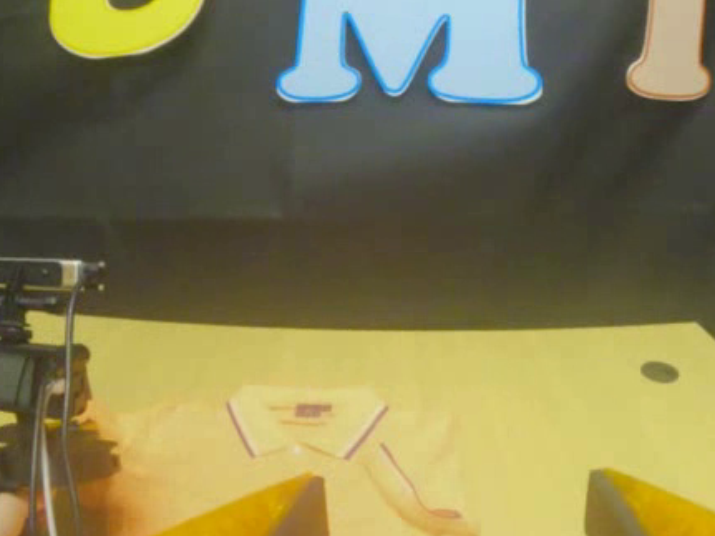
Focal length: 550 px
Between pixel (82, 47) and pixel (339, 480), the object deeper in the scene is pixel (82, 47).
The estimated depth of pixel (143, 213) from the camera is 27.8in.
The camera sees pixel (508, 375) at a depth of 24.2in.
